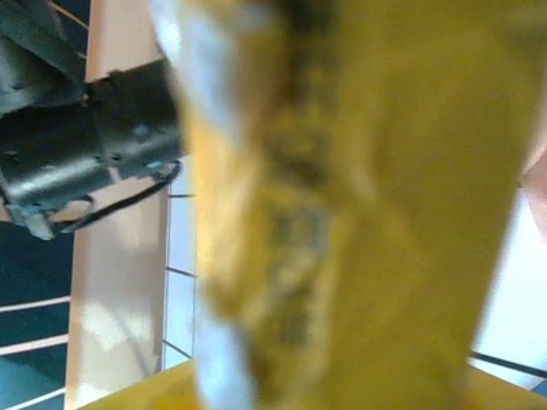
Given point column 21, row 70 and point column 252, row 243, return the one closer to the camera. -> point column 252, row 243
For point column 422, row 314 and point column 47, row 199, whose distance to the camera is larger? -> point column 47, row 199
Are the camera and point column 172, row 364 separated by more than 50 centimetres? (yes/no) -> yes
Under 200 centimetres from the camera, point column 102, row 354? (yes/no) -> yes
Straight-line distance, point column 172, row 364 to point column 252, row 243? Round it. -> 73 centimetres
